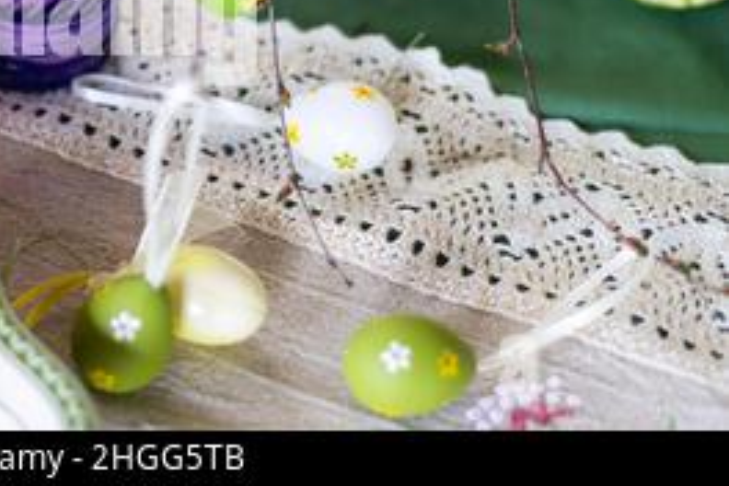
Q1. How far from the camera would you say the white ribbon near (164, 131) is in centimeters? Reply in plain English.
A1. Its depth is about 89.4 cm.

